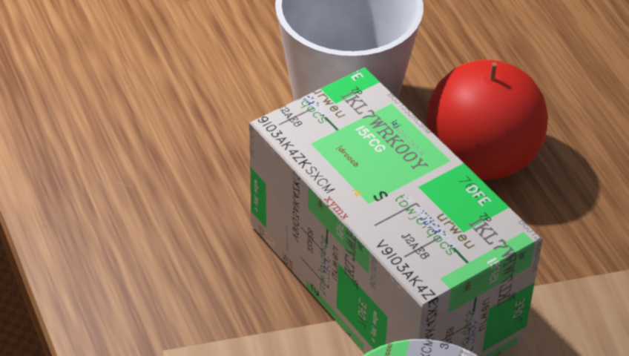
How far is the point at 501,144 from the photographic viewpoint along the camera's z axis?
2.622 feet

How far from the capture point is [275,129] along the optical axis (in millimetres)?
754

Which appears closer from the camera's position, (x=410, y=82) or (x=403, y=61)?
(x=403, y=61)

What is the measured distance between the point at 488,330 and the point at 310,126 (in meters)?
0.124

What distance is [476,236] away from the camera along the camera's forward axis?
71.2cm

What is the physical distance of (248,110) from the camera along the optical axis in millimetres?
868

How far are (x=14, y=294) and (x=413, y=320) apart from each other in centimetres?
101.9

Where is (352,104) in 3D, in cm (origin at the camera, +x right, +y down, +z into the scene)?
(1.8, -3.4, 76.5)

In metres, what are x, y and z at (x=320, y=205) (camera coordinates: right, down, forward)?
(0.002, 0.012, 0.729)

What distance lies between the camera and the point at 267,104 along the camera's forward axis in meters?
0.871

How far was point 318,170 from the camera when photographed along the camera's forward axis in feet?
2.416

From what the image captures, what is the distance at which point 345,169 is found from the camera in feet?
2.419

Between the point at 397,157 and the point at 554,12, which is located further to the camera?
the point at 554,12

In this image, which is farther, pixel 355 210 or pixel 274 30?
pixel 274 30

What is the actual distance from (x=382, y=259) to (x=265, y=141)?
88 mm

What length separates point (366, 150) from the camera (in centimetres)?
74.6

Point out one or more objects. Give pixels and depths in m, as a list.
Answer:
- cup (347, 35): 0.865 m

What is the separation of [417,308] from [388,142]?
0.094 meters
